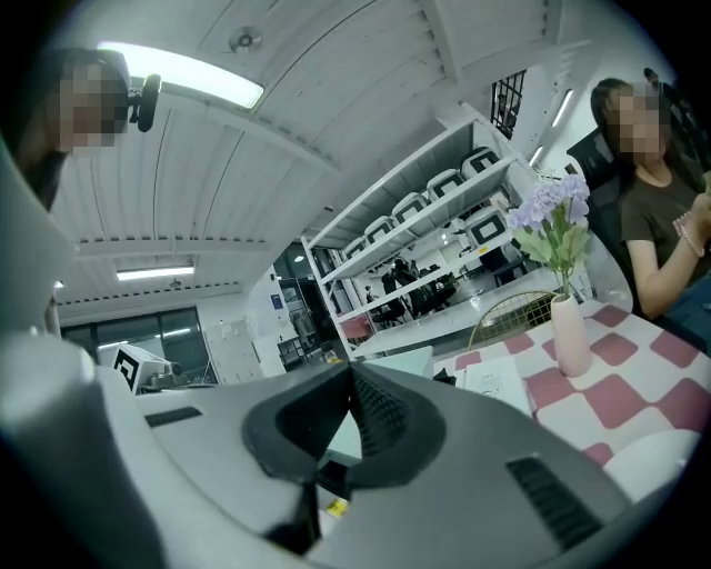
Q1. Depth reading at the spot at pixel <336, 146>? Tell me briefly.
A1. The spot at pixel <336, 146> sits 168 cm from the camera.

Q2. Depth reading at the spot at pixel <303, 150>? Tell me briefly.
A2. The spot at pixel <303, 150> sits 146 cm from the camera.

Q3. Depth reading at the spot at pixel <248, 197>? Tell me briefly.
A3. The spot at pixel <248, 197> sits 184 cm from the camera.

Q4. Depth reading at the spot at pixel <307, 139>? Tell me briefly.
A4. The spot at pixel <307, 139> sits 145 cm from the camera.

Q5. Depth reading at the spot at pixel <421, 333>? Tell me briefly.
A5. The spot at pixel <421, 333> sits 126 cm from the camera.

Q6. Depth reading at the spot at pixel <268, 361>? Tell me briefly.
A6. The spot at pixel <268, 361> sits 398 cm from the camera.

